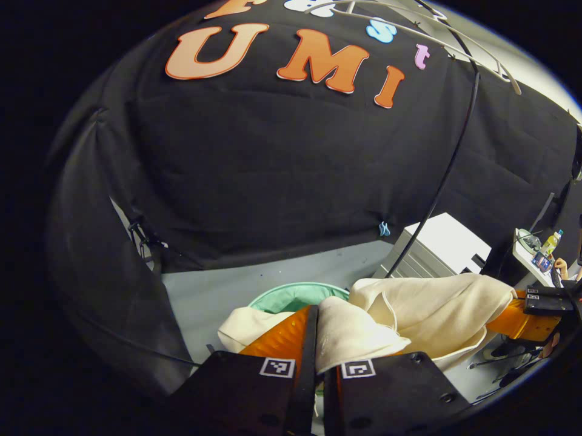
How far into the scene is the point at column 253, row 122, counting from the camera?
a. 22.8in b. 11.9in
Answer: a.
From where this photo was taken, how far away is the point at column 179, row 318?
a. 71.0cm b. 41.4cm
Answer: a.
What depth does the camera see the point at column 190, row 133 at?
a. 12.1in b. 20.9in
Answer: b.
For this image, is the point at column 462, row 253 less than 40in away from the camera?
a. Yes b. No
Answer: a.
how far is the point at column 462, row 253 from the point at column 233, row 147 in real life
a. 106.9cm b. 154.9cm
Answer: a.
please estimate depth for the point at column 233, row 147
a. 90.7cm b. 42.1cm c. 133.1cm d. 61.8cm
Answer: d.
